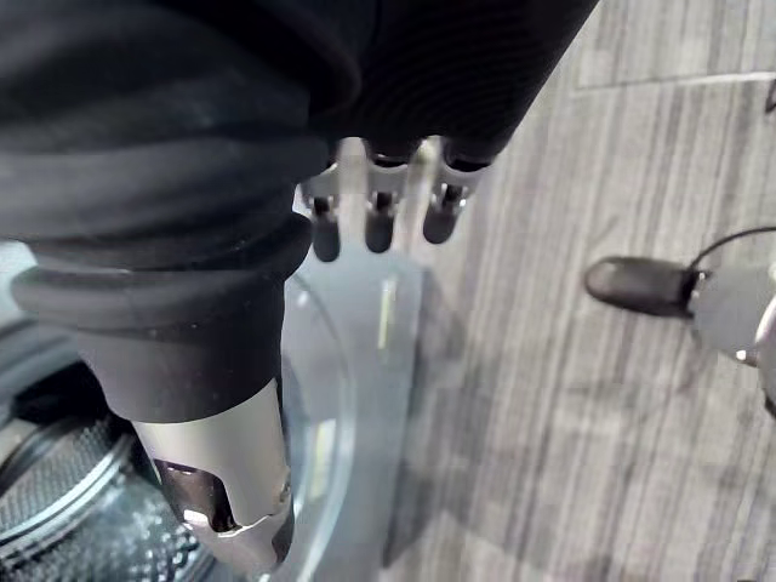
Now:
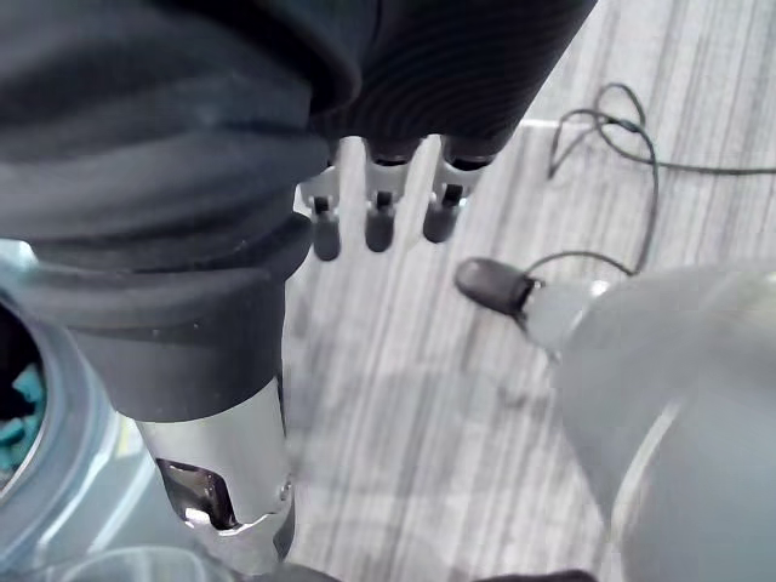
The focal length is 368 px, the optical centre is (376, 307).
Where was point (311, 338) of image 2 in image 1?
[474, 362]
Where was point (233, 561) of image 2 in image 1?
on the gripper
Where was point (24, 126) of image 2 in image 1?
on the gripper
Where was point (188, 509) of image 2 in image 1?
on the gripper
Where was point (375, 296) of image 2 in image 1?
[552, 311]
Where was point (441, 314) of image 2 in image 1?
[650, 328]
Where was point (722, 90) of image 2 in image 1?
out of view
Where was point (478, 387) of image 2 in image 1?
[715, 419]
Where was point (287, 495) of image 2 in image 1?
on the gripper
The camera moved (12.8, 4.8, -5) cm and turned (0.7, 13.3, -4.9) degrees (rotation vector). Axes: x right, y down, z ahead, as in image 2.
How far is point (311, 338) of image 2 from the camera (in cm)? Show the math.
Same point in image 1: (474, 362)
Lens distortion: small
With the camera's turn undone = (474, 362) rotated by (-0.7, -13.3, 4.9) degrees = (382, 369)
Parallax in x = 382 - 311 = 71 px
Pixels from centre = 382 - 376 = 6 px
Depth = (focal length * move right - pixels from centre * move ahead) / parallax = (368 * 12.8 - 6 * (-5)) / 71 = (4710.4 - (-30)) / 71 = 4740.4 / 71 = 66.8 cm
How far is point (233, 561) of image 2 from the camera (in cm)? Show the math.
Same point in image 1: it moves with the camera, so can't triangulate
Depth by eye ≈ 7.8 cm
